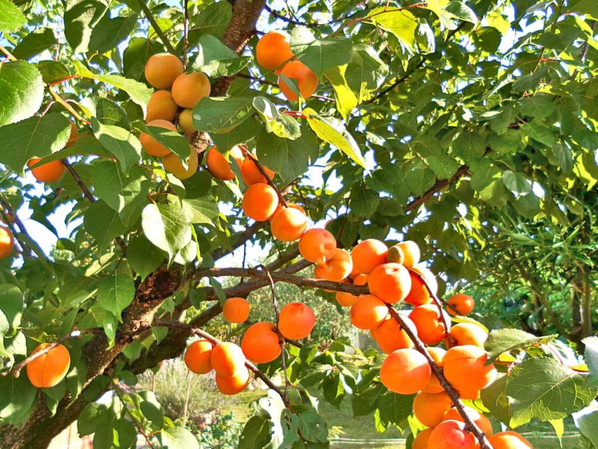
Find the true width of the apricot @ (468, 368). A rough figure will do. Answer in a sentence.
=> The width of the apricot @ (468, 368) is 5 cm.
What is the real-world size of the green leaf @ (120, 83) at its longest? A rough figure will do. Answer in a sentence.
=> A ruler laid along the green leaf @ (120, 83) would read about 7 cm.
Report the point-to-point distance between the green leaf @ (120, 83) and the apricot @ (468, 368). A rough figure will do. Answer in a sentence.
=> The straight-line distance between the green leaf @ (120, 83) and the apricot @ (468, 368) is 41 cm.
What's the depth to the green leaf @ (120, 83)? A rough figure will do. Answer in a sentence.
=> The estimated depth of the green leaf @ (120, 83) from the camera is 59 cm.
